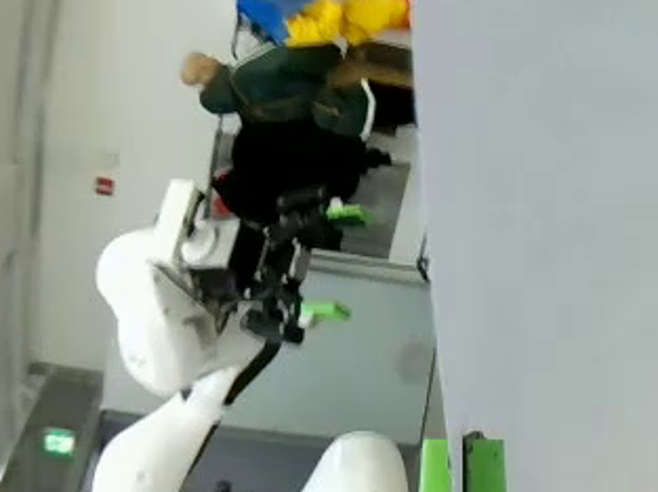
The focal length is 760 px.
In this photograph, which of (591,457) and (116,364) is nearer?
(591,457)

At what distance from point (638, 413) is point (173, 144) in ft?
14.31

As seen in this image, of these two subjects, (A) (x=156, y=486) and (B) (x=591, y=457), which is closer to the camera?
(B) (x=591, y=457)

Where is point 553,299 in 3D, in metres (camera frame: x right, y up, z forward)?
(0.045, -0.011, 0.149)

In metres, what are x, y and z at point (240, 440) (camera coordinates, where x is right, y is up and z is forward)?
(-0.675, -1.414, 5.449)

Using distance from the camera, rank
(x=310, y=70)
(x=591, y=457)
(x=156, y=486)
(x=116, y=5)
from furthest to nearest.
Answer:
1. (x=116, y=5)
2. (x=310, y=70)
3. (x=156, y=486)
4. (x=591, y=457)

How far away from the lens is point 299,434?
17.258 ft

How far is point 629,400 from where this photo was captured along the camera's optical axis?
6.58 inches

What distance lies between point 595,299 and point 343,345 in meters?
4.72

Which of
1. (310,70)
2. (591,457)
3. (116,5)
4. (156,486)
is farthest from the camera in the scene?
(116,5)

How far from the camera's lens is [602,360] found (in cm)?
16.0

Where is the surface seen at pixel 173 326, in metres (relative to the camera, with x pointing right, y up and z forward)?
(-0.158, -0.080, 0.754)

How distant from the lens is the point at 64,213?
450.0 cm

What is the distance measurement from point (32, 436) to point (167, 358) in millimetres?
4290

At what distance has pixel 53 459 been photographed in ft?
14.47

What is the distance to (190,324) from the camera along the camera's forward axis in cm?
76.2

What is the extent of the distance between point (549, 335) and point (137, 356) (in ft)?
2.27

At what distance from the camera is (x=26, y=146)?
13.616 feet

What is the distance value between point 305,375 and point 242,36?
218.4cm

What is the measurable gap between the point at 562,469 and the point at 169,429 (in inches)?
33.07

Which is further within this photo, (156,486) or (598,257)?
(156,486)

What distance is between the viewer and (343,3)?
3334 millimetres

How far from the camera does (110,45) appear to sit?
4.14m
